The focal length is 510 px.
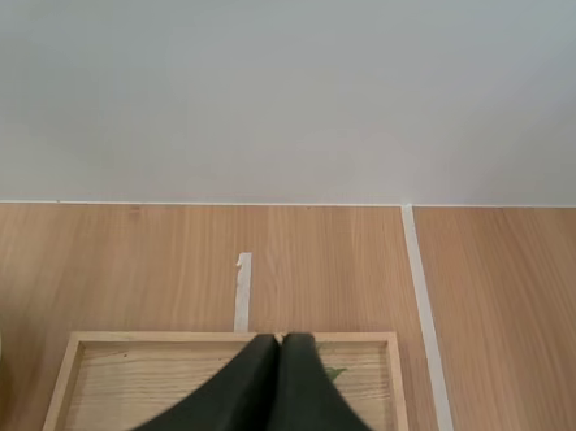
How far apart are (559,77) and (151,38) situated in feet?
1.01

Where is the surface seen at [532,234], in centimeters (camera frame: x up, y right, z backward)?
(-1.9, 25.2, -49.6)

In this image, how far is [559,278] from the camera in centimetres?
46.4

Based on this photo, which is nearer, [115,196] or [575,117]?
[575,117]

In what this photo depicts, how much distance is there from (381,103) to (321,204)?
147 mm

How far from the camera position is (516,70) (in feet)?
1.23

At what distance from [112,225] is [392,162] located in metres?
0.28

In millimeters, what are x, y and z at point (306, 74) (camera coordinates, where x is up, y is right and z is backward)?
(107, 14, -384)

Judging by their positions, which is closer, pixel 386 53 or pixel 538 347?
pixel 386 53

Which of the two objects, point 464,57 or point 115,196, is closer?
point 464,57

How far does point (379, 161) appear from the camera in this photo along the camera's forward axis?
0.47m

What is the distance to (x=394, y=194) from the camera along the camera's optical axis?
50.7 centimetres

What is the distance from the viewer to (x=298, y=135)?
439mm

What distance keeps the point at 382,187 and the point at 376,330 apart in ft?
0.47

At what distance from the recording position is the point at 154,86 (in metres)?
0.40

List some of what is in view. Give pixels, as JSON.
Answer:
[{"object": "pineapple", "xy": [334, 374]}]

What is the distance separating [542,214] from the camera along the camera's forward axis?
0.51m

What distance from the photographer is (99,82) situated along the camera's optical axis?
396 millimetres
